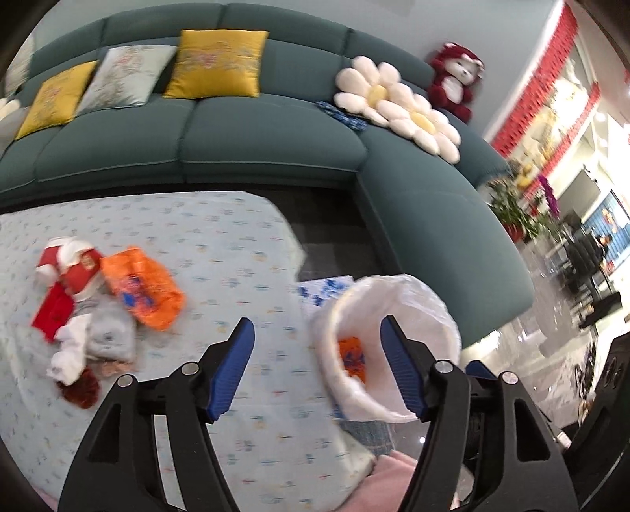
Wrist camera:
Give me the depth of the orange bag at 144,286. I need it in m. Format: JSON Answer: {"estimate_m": 0.282}
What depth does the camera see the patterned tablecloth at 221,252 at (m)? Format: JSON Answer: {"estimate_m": 0.373}
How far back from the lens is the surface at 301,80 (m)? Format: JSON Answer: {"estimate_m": 1.016}
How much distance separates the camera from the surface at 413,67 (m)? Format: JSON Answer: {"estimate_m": 1.140}
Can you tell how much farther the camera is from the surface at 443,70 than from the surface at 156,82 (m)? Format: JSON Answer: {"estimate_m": 0.428}
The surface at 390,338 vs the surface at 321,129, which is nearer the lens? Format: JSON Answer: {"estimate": "surface at 390,338"}
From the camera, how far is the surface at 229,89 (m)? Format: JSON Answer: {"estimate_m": 0.819}
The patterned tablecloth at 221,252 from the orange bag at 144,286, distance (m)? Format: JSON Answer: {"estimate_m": 0.138}
